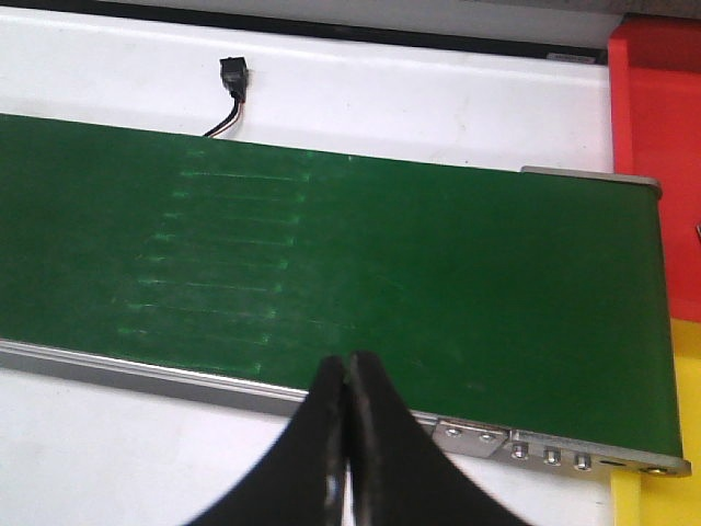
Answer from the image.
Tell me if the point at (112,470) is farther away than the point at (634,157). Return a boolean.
False
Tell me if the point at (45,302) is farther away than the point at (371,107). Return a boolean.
False
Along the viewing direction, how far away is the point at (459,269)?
About 0.292 m.
